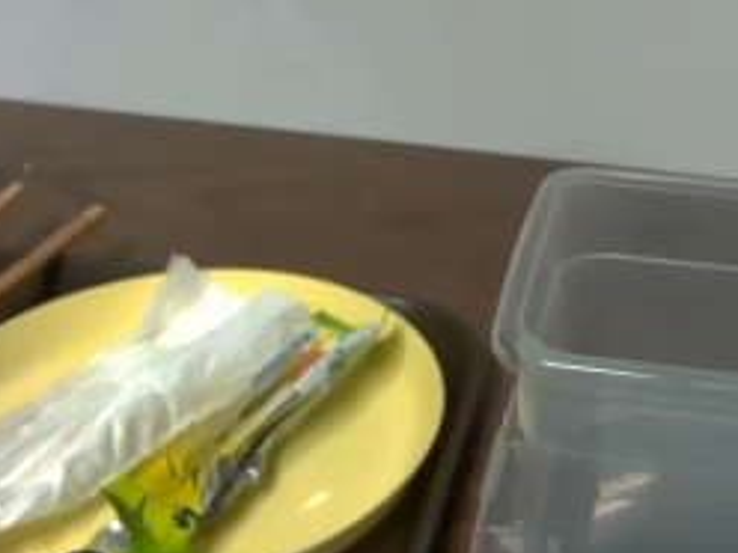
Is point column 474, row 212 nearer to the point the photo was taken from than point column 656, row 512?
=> no
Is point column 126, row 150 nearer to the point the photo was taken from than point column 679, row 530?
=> no
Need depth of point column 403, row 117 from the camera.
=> about 24.7 inches
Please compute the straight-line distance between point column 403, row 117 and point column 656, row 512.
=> about 15.9 inches
